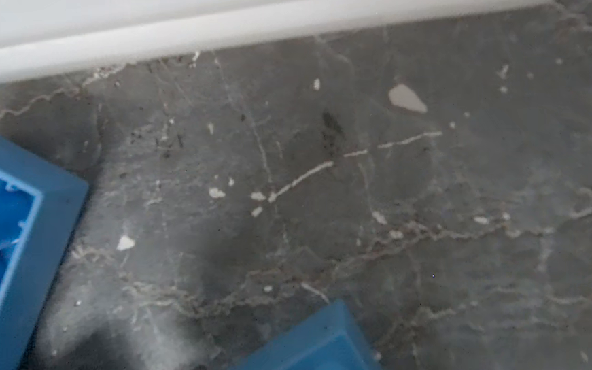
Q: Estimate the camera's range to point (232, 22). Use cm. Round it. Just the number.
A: 8
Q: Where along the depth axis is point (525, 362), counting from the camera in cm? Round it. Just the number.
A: 11
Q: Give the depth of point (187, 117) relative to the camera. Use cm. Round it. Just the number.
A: 11
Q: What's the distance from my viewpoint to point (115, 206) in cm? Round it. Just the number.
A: 11
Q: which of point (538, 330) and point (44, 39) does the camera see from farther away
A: point (538, 330)
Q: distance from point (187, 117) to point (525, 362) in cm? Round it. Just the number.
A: 10
